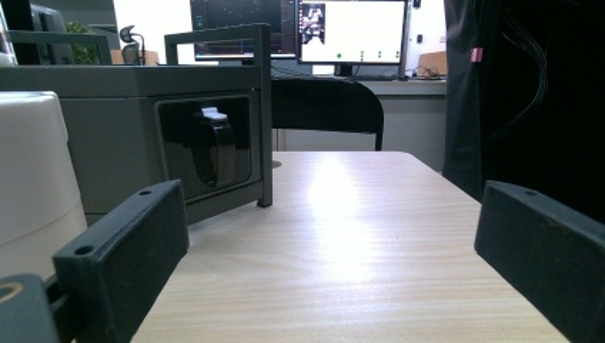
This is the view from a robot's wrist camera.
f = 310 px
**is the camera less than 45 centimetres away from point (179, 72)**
yes

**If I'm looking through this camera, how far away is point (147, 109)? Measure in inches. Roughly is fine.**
8

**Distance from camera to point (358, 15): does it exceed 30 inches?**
yes

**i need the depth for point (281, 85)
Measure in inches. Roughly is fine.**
39

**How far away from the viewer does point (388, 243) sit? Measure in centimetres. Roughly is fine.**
25

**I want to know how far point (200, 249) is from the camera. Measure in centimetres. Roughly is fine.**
24

